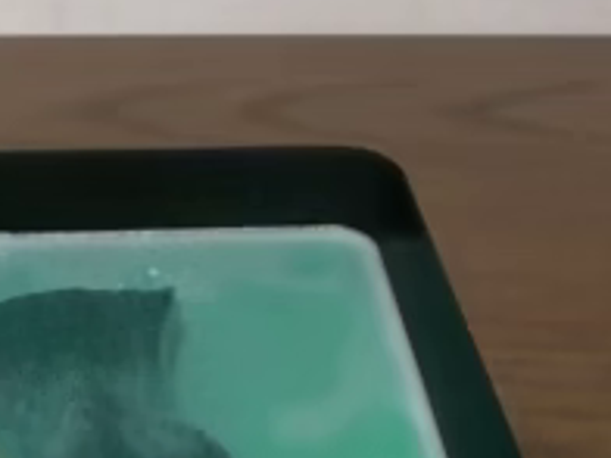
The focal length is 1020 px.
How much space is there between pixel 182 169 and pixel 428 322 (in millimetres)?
116

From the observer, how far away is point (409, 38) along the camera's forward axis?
0.621m

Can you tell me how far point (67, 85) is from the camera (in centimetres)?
54.3

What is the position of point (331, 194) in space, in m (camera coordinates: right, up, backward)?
(0.010, 0.015, -0.421)

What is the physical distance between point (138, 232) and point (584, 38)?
346 millimetres

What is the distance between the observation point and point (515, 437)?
0.342m

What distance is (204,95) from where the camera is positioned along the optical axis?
1.774ft

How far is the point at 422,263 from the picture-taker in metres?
0.408

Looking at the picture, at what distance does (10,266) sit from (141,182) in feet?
0.204

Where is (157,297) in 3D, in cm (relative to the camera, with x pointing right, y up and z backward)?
(-5.7, -2.5, -37.9)

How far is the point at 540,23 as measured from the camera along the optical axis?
0.641 meters

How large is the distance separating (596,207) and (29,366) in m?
0.263

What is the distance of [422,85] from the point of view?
56.6 centimetres

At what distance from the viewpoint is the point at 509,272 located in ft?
1.381

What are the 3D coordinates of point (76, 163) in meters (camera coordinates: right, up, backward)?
(-0.093, 0.027, -0.401)

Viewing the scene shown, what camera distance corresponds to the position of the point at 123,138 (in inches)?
19.51
